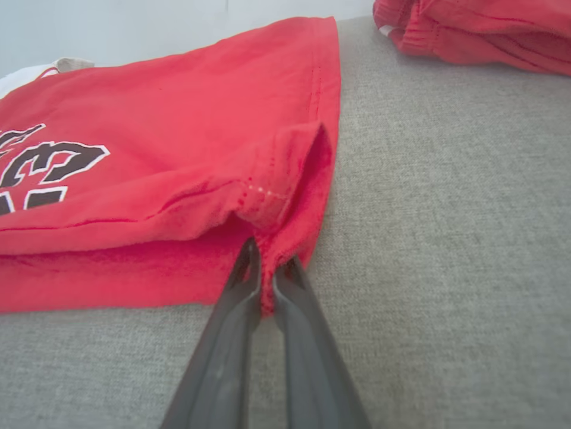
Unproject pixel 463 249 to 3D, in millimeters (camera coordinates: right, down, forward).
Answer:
(64, 13, 106)

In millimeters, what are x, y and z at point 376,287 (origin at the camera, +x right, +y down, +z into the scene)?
(32, 25, 103)

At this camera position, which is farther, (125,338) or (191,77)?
(191,77)

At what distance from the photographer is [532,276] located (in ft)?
0.322

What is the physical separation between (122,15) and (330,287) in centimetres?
49.5

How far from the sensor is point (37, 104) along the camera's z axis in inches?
8.53

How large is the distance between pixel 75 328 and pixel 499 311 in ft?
0.498

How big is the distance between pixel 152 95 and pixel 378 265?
0.629 ft

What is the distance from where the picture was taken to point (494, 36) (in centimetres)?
14.8

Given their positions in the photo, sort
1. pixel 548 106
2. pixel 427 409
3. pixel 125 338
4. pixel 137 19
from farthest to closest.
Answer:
pixel 137 19, pixel 548 106, pixel 125 338, pixel 427 409

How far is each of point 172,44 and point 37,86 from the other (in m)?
0.254

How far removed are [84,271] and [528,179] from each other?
187 mm

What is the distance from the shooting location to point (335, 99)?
0.164 m

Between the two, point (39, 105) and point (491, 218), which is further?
point (39, 105)

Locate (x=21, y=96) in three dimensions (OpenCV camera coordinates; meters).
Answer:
(-0.214, -0.096, 0.224)

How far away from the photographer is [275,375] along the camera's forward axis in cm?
9.3

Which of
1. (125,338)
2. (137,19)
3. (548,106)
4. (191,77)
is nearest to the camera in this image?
(125,338)

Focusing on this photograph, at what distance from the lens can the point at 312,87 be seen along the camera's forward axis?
0.565ft

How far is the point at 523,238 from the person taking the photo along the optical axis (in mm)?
106

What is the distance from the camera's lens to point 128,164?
0.513ft

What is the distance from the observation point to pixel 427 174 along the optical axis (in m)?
0.127

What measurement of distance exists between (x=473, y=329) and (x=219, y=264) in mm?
88
